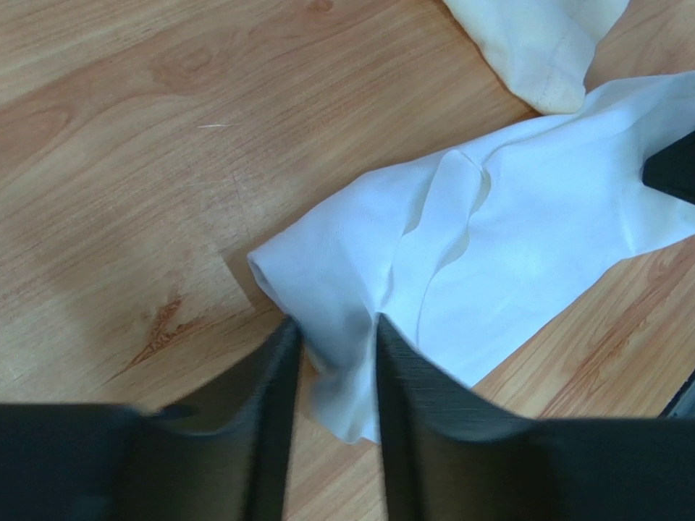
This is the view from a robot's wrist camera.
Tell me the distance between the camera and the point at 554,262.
Approx. 201 mm
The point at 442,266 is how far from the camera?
Approx. 173 mm
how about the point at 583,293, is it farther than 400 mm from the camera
No
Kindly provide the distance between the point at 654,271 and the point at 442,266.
Approx. 150 mm
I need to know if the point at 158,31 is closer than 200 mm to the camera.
Yes
